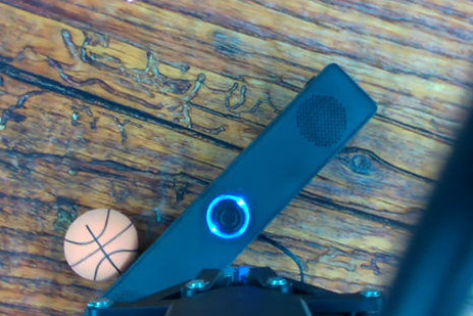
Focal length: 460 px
Would it be false to say the speaker is to the right of the orange ball from the camera's view?
=> No
If I tell a helper to swap the speaker with the orange ball, in which direction would they carry the speaker across the image, left or right?
=> Left
